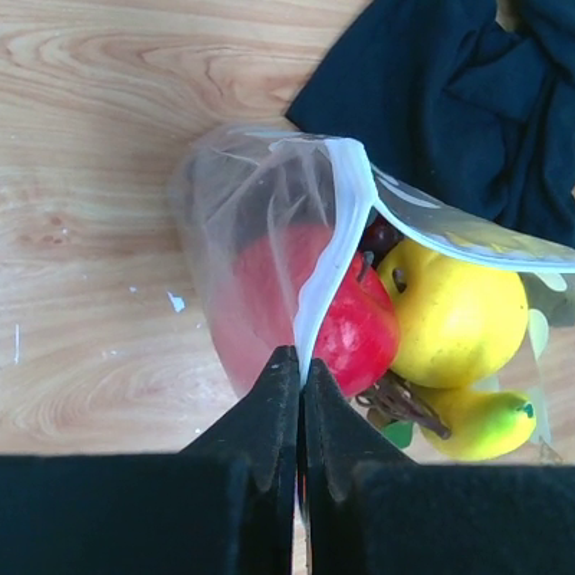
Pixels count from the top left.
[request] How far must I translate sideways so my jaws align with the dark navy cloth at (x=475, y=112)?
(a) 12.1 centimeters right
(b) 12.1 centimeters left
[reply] a
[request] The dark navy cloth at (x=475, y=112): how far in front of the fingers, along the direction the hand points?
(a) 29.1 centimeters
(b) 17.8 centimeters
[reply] a
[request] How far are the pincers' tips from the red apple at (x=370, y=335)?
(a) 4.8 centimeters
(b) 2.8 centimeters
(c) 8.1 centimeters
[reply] c
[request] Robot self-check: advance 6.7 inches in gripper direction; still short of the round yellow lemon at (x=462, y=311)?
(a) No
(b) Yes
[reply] a
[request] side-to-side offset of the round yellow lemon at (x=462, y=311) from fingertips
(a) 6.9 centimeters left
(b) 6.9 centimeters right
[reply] b
